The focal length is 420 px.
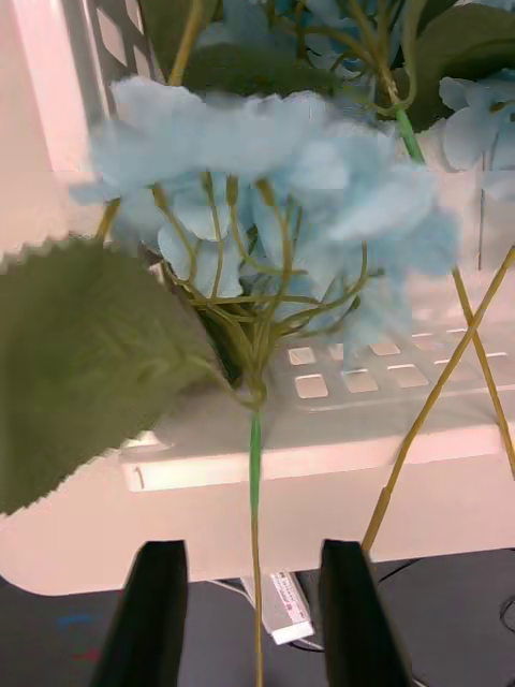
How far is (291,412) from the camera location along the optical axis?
0.191 m

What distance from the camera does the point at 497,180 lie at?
22.6 centimetres

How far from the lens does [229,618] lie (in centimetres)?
135.9

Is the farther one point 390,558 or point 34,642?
point 34,642

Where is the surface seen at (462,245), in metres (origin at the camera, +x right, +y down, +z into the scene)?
(0.131, -0.062, 0.264)

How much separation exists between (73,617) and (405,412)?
157.5cm

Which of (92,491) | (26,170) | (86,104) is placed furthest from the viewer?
(92,491)

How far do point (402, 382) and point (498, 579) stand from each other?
48.74 inches

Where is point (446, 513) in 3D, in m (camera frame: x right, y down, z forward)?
(0.151, 0.134, 0.329)

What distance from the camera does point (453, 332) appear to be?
10.31 inches

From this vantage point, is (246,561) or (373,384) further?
(246,561)

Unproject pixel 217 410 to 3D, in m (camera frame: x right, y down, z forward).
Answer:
(-0.018, 0.032, 0.199)

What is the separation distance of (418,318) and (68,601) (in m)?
1.512

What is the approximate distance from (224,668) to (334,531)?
146.9cm

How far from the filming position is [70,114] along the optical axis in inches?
5.49

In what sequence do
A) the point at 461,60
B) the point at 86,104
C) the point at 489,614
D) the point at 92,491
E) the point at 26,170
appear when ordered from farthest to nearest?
the point at 489,614
the point at 92,491
the point at 26,170
the point at 461,60
the point at 86,104

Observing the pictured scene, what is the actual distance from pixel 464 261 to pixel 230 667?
165.7 centimetres

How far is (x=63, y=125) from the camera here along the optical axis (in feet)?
0.462

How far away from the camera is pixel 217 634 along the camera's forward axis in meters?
1.380

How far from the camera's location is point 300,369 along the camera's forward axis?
22.5cm

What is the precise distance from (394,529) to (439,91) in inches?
11.88

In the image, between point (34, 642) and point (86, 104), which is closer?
point (86, 104)

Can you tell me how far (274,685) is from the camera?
1332mm
